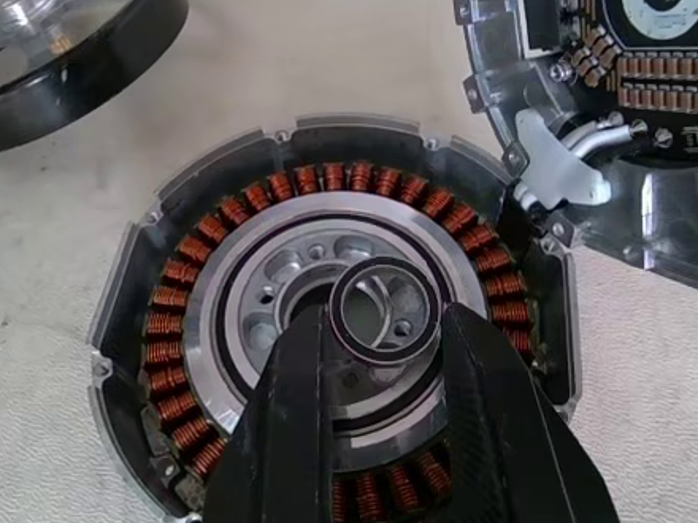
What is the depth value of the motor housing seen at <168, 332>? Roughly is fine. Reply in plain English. Along the camera's viewing axis, the motor housing seen at <168, 332> is 5 in out.
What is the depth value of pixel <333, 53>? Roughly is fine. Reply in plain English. Along the camera's viewing axis, pixel <333, 53> is 8 in out.
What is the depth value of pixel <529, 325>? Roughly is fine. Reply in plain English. Along the camera's viewing axis, pixel <529, 325> is 5 in out.
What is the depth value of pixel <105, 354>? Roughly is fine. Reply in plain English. Along the camera's viewing axis, pixel <105, 354> is 5 in out.
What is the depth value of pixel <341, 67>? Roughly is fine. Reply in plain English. Along the camera's viewing axis, pixel <341, 67> is 8 in out.
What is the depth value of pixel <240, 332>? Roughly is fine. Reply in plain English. Along the camera's viewing axis, pixel <240, 332> is 5 in out.
